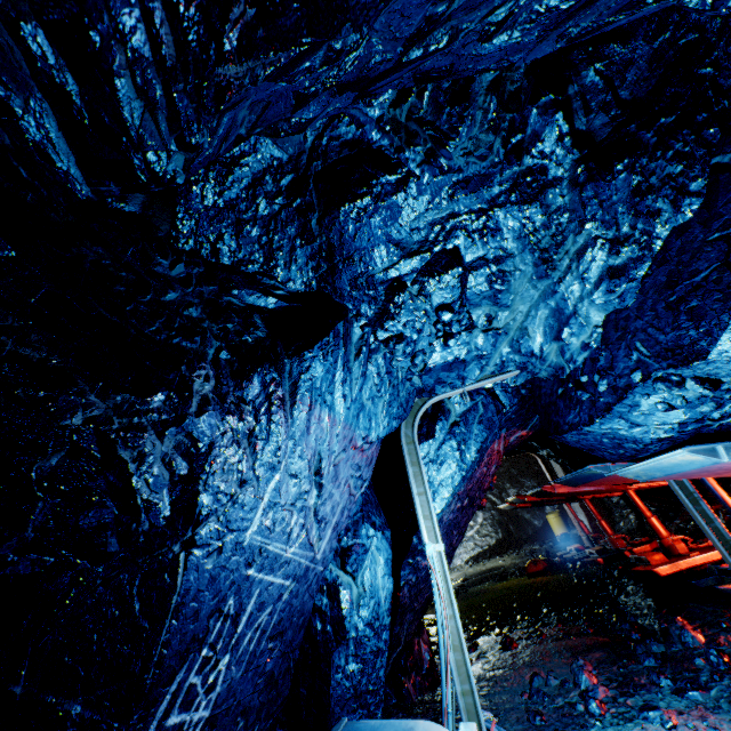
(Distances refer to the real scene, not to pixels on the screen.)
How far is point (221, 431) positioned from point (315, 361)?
92 cm

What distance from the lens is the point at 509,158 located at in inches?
114

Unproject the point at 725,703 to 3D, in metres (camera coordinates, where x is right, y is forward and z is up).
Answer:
(3.43, 3.48, -3.21)

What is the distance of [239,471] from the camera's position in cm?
244

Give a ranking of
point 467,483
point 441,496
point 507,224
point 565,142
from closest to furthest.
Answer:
point 565,142 → point 507,224 → point 441,496 → point 467,483

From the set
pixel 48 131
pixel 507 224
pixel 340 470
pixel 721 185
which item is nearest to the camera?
pixel 48 131

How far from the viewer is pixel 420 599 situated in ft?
17.0

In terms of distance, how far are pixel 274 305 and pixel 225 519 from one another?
61.3 inches

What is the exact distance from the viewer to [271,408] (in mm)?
2596

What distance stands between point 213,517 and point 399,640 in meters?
4.15

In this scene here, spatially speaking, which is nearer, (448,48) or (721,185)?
(448,48)

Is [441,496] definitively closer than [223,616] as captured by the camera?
No

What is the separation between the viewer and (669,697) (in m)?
3.79

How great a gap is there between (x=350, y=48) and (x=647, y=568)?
10264 millimetres

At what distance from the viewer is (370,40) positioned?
1132 mm

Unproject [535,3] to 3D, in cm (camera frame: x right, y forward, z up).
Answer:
(57, 122, 121)

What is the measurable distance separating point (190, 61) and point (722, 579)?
355 inches

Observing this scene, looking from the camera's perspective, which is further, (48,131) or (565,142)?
(565,142)

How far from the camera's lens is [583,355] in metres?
4.09

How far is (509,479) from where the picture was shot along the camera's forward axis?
19688 mm

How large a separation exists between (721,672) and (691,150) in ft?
16.7

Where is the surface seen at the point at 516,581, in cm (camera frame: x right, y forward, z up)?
(515, 1243, -736)

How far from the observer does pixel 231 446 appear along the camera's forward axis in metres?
2.38
